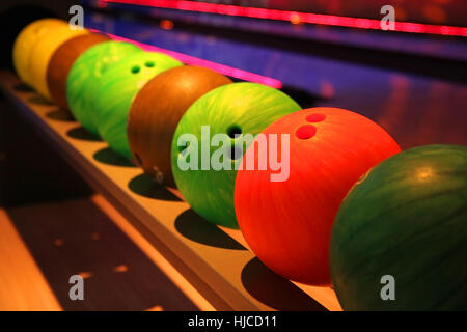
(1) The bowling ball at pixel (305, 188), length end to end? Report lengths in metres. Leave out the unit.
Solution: 0.24
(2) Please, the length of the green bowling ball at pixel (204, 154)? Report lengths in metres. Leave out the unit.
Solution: 0.22
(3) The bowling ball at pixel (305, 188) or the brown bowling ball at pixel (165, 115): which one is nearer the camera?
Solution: bowling ball
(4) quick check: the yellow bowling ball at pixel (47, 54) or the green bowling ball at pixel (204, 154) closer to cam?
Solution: green bowling ball
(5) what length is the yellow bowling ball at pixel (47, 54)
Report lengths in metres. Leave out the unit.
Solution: 0.18
